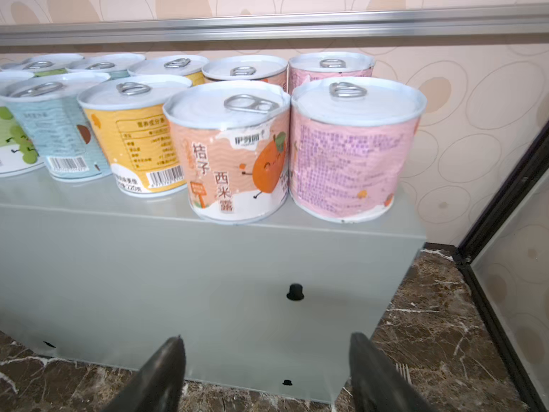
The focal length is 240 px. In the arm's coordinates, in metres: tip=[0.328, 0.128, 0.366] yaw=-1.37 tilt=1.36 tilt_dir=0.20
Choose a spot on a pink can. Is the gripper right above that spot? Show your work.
Pink can: pixel (355, 119)
Going straight down, the gripper lands: below the image
Gap right in the image ≈ 0.048 m
Gap up in the image ≈ 0.073 m
Image right, in the arm's axes = (cos(yaw), sin(yaw)) = (cos(-1.37), sin(-1.37)) = (0.199, -0.980)
Image up, in the arm's axes = (-sin(yaw), cos(yaw)) = (0.980, 0.199)
Move = gap right × image right + gap up × image up = 0.048 × (0.199, -0.980) + 0.073 × (0.980, 0.199) = (0.081, -0.033) m
Goal = tip + move = (0.328, 0.128) + (0.081, -0.033) = (0.409, 0.095) m
Length of the move = √(0.081² + (-0.033)²) = 0.087 m
Lined up (within 0.02 m)? 0.087 ≥ 0.02, so no
